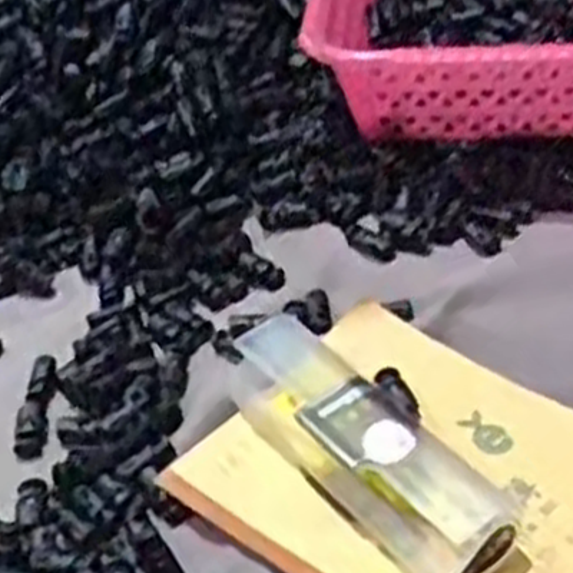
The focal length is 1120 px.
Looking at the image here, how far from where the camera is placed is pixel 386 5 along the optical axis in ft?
2.37

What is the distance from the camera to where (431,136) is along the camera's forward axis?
641 millimetres

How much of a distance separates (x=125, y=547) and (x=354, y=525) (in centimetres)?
9.6

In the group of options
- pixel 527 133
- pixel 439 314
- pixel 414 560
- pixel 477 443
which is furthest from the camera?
pixel 527 133

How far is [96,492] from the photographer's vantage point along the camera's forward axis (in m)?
0.50

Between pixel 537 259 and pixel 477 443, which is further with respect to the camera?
pixel 537 259

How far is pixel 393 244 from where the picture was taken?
59.2cm

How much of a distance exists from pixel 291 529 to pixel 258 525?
0.051ft

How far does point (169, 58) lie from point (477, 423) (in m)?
0.30

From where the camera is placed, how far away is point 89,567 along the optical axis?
453mm

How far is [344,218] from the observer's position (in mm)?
612

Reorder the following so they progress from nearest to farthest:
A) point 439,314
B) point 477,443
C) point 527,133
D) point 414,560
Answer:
point 414,560
point 477,443
point 439,314
point 527,133

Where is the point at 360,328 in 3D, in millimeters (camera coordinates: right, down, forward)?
(36, 21, 550)

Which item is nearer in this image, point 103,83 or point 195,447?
point 195,447

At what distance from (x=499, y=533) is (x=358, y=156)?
0.884 feet

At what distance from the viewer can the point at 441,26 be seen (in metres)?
0.67

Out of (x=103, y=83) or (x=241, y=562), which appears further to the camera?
(x=103, y=83)

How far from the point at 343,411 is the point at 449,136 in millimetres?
231

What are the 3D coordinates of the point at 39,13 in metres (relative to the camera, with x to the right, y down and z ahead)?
(-0.149, -0.165, 0.702)

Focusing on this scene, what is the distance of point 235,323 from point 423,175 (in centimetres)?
13.8

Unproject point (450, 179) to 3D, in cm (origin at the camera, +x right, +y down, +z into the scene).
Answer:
(9.1, -5.9, 61.8)

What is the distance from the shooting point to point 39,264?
24.79 inches

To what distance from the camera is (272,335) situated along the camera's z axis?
0.52 metres
